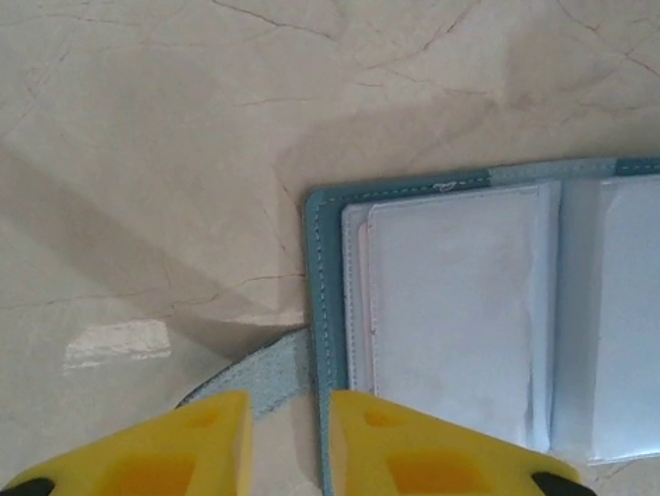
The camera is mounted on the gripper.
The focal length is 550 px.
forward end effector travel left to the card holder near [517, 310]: 6.8 cm
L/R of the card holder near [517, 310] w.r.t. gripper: right
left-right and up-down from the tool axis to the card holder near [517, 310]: 7.0 cm to the right, 2.7 cm down
